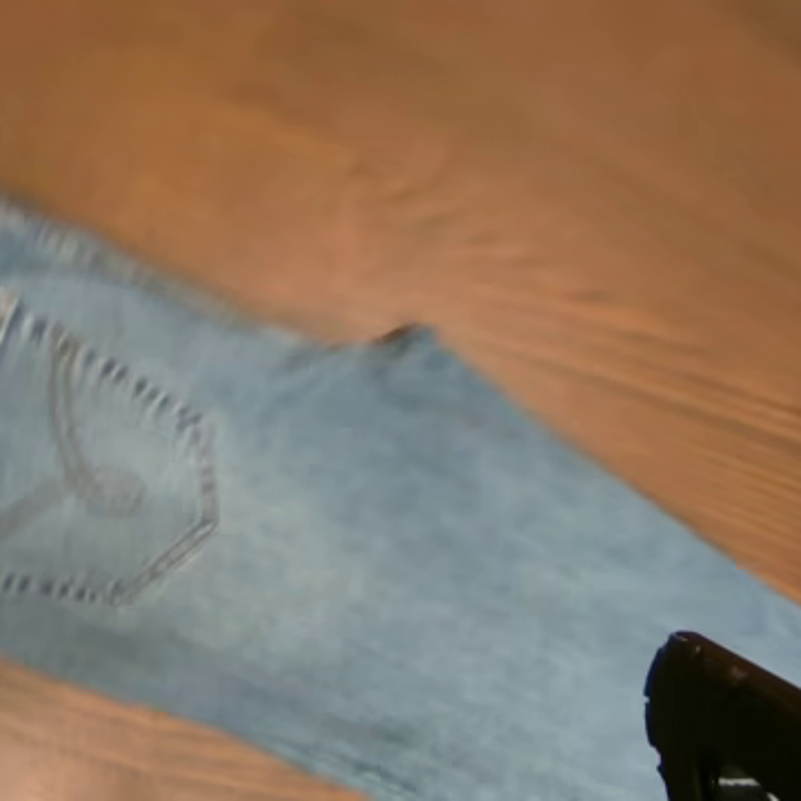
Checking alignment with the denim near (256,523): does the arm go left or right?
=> Left
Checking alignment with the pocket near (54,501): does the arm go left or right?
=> Left
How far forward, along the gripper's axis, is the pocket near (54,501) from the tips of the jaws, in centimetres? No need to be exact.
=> 24 cm
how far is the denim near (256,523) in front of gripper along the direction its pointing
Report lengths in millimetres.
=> 258 mm
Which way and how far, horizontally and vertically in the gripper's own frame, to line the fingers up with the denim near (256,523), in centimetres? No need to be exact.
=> Left by 3 cm / down by 16 cm
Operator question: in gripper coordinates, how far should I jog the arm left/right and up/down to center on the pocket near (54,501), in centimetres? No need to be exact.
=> Left by 13 cm / down by 14 cm
